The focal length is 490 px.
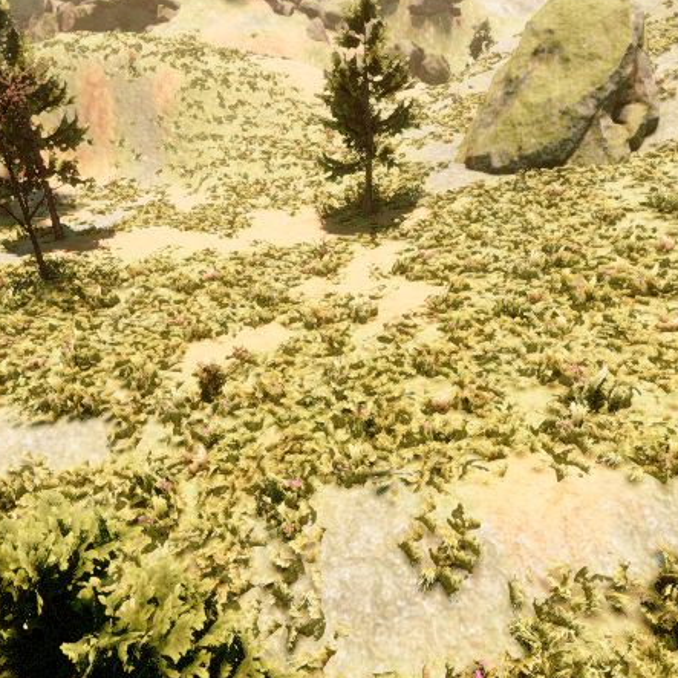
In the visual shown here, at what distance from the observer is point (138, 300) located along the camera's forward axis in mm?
11848

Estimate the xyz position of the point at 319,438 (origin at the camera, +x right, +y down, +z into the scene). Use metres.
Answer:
(-0.31, 1.51, 7.12)

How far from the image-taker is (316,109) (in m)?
25.4

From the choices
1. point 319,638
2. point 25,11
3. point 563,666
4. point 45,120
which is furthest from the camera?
point 25,11

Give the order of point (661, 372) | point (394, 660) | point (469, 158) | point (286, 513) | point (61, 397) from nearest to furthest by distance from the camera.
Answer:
point (394, 660) < point (286, 513) < point (661, 372) < point (61, 397) < point (469, 158)

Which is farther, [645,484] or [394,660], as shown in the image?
[645,484]

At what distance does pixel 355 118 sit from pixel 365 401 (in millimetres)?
11661

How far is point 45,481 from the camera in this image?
289 inches

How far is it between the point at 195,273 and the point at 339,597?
33.7 ft

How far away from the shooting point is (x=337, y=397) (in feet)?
25.6

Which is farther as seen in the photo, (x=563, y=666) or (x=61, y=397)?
(x=61, y=397)

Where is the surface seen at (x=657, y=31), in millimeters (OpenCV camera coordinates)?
(12027, -11467, 20520)

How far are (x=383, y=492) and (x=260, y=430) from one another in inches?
101

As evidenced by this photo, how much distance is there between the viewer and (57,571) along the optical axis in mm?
2122

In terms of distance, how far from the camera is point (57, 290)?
1220 centimetres

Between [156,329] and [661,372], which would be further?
[156,329]

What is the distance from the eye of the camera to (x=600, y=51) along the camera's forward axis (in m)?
15.5

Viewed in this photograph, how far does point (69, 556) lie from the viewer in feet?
6.97

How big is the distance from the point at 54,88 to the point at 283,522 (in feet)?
48.1

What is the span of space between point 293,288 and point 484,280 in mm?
4588

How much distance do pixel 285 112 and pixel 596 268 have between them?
62.1ft

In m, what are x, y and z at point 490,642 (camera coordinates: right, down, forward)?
(1.47, 2.96, 4.48)

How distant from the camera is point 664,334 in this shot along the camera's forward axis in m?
7.62
